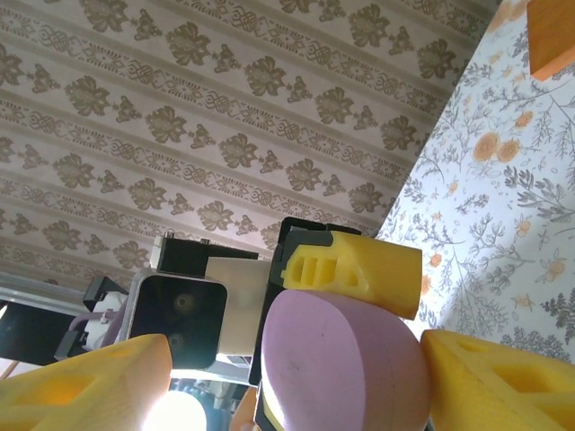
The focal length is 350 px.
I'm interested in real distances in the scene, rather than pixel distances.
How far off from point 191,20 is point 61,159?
344 millimetres

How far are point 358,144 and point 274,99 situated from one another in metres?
0.181

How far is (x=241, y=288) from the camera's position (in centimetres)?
18.2

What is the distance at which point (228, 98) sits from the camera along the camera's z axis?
620 millimetres

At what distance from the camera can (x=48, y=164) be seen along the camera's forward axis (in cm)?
63.8

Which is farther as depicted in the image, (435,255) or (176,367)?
(435,255)

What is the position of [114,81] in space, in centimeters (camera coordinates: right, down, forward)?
(-29.9, -22.8, 59.2)

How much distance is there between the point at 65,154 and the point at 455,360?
72.9 centimetres

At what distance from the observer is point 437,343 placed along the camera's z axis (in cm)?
8.3

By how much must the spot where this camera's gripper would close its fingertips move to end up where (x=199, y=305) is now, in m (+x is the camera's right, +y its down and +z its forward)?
(-0.043, 0.006, 0.066)

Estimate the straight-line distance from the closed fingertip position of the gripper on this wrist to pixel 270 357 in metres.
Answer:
0.007

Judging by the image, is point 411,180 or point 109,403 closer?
point 109,403

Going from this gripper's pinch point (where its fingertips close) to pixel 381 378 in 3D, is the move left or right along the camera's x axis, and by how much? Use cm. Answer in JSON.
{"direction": "right", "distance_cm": 1.9}

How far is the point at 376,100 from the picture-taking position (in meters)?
0.644

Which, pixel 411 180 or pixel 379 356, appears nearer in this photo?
pixel 379 356

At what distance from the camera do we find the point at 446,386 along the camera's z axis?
0.257 ft

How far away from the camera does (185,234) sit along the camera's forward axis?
2.348ft

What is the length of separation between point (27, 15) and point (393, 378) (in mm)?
727

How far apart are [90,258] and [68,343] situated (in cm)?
36.7

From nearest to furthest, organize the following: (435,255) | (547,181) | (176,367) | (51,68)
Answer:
(176,367), (547,181), (435,255), (51,68)

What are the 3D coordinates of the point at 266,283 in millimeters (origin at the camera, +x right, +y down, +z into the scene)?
(-13, 37, 190)

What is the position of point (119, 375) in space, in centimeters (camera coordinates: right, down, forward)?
(-3.4, 3.2, 6.9)

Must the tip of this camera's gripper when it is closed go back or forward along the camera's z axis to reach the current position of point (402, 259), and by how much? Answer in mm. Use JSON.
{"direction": "forward", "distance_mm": 22}

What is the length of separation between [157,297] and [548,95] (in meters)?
0.452

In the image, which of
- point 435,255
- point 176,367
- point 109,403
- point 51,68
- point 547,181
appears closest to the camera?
point 109,403

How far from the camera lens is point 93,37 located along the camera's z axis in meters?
0.564

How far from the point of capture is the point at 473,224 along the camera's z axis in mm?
436
